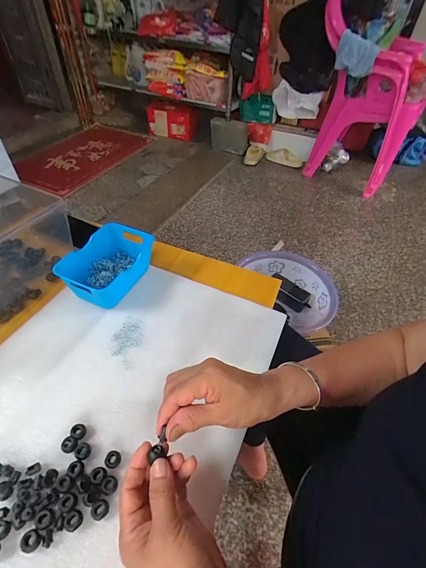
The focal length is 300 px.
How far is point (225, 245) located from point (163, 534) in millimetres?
1242

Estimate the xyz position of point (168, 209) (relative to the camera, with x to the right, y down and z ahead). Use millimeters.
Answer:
(-246, -408, 1633)

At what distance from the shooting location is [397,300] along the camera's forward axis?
4.025 ft

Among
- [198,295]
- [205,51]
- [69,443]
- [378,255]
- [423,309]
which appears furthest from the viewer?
[205,51]

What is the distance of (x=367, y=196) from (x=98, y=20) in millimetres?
2084

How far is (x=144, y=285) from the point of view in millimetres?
536

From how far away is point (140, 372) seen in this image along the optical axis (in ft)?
1.384

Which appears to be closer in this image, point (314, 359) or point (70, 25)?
point (314, 359)

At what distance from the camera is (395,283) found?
4.256ft

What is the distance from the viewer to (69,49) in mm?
2034

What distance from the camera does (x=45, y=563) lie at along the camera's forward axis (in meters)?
0.284

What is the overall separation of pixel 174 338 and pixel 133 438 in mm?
151

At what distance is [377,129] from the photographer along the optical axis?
1898 millimetres

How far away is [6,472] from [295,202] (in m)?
1.680

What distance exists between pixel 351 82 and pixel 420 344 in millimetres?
1705

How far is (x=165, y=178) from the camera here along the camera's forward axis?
1.746m

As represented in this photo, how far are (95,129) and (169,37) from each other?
0.709 meters

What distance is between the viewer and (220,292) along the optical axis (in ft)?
1.748

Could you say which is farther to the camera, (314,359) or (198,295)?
(198,295)

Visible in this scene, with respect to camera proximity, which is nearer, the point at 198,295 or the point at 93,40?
the point at 198,295

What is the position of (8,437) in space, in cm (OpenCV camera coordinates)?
(-24.7, 18.6, 35.8)

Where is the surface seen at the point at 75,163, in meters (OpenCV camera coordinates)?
(-0.868, -0.761, 1.873)

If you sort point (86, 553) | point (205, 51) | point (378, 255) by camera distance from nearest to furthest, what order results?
point (86, 553) < point (378, 255) < point (205, 51)
